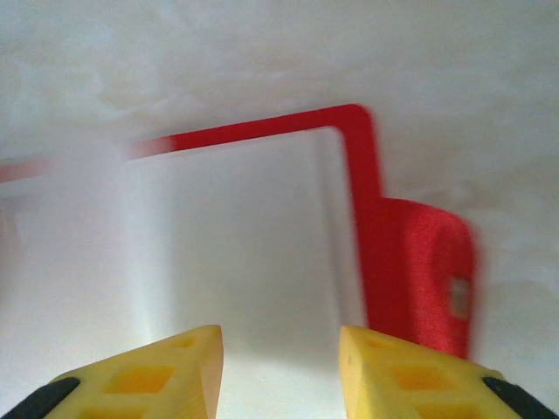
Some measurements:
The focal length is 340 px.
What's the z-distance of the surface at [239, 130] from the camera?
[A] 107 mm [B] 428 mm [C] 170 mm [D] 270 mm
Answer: A
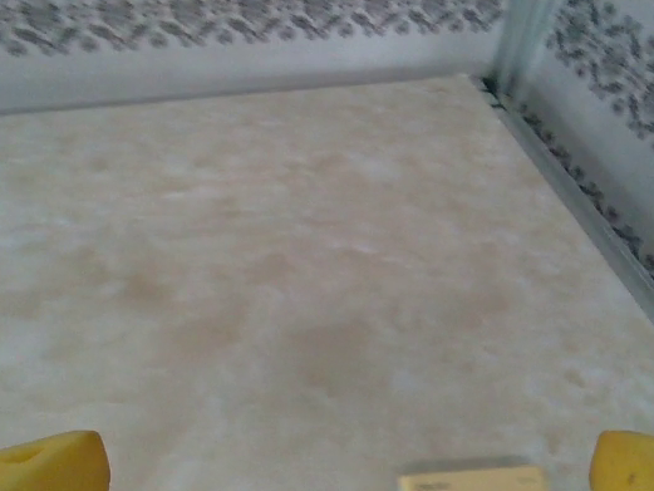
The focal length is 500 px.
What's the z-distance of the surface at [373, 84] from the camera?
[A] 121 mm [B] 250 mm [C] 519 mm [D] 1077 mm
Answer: C
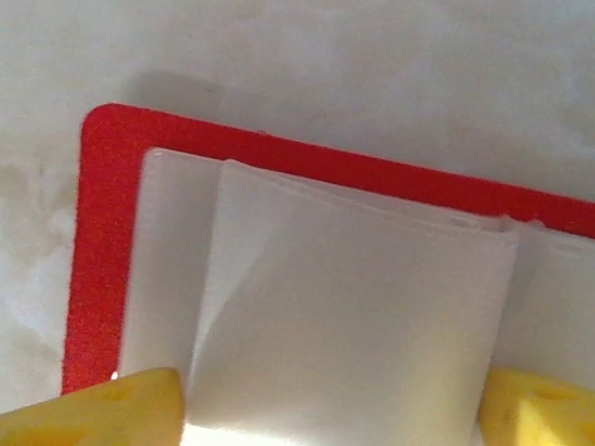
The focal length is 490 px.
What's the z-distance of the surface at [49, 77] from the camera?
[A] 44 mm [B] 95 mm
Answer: B
